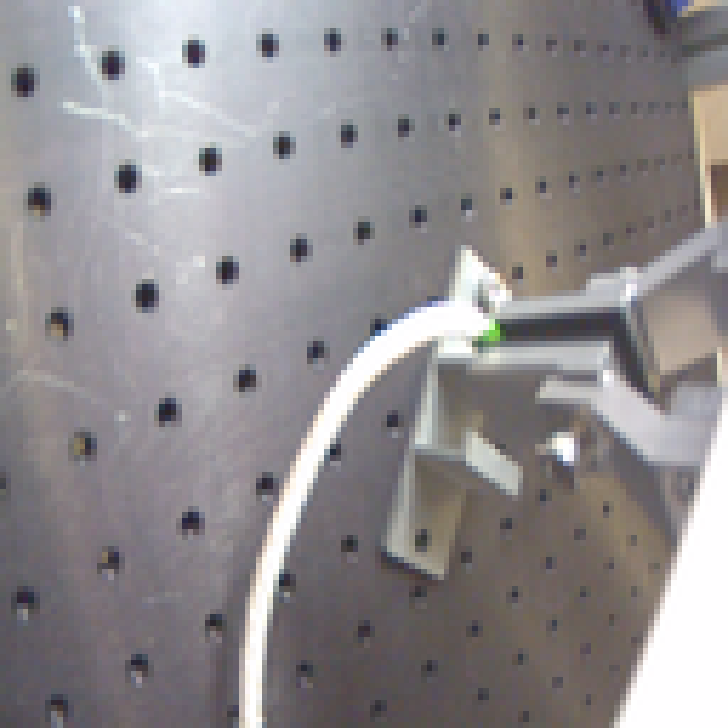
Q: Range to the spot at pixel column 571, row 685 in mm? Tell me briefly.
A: I'd say 274mm.
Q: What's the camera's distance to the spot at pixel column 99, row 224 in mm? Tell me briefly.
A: Looks like 145mm.
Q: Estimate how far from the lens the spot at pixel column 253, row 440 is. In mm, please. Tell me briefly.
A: 173mm.
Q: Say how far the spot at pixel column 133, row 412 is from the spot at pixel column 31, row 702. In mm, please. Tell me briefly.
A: Around 66mm.
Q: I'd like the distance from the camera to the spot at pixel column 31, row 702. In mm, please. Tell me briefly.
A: Roughly 133mm from the viewpoint.
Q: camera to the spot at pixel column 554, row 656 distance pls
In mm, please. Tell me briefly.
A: It's roughly 263mm from the lens.
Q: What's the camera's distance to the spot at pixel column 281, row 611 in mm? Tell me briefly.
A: I'd say 179mm.
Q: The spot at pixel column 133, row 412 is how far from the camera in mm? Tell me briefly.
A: Depth: 151mm.
